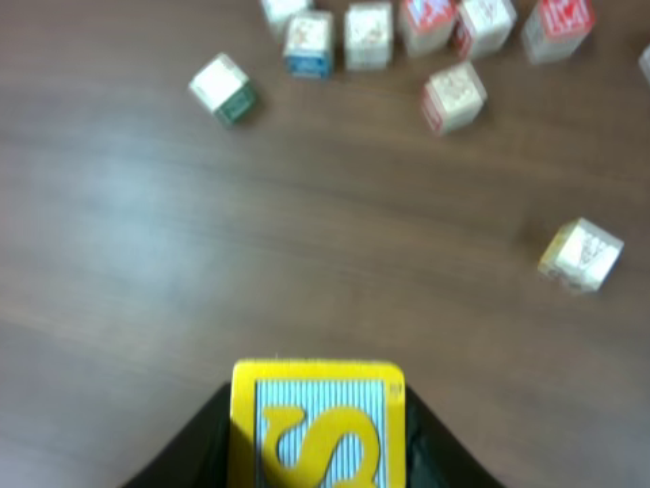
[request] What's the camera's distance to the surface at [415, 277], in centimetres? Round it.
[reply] 31 cm
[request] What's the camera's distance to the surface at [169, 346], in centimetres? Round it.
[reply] 32 cm
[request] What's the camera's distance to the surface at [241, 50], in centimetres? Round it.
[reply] 35 cm
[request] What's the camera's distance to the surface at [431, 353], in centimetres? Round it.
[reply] 30 cm
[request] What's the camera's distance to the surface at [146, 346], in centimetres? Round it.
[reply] 32 cm
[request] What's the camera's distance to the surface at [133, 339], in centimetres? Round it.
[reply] 32 cm
